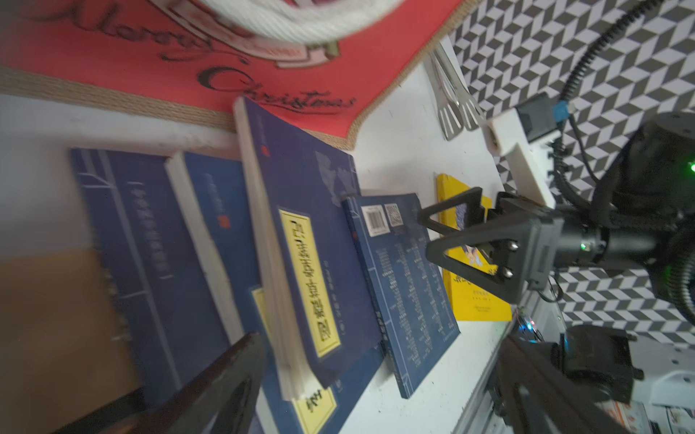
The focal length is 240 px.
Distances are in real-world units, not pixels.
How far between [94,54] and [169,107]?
4.4cm

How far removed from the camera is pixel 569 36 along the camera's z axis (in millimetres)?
483

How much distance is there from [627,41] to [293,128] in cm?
63.7

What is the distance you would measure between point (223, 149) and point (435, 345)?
27.8 centimetres

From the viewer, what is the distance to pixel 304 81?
0.621 ft

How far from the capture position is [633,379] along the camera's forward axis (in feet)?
0.914

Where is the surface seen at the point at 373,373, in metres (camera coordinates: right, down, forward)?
(0.016, 0.125, 0.210)

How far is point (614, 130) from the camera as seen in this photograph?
0.484 m

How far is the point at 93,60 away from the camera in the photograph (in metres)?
0.137

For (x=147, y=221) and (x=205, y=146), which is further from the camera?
(x=205, y=146)

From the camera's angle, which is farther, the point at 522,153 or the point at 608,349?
the point at 608,349

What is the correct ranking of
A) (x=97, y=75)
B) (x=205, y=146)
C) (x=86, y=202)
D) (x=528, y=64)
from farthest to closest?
(x=528, y=64), (x=205, y=146), (x=97, y=75), (x=86, y=202)

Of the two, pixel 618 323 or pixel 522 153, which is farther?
pixel 618 323

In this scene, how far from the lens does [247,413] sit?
0.087m

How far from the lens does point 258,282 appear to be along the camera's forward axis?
6.03 inches

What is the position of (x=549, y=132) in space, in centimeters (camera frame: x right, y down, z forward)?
(16.9, -7.0, 21.1)

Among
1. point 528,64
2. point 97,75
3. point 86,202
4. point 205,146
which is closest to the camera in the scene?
point 86,202

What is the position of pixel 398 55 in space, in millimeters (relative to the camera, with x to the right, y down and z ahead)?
(34, -120, 190)

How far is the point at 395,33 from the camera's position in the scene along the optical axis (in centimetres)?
17.0

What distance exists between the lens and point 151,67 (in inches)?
5.84

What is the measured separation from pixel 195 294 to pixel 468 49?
0.739 m

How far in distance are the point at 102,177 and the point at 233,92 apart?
9.8 centimetres

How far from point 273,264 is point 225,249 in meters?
0.029
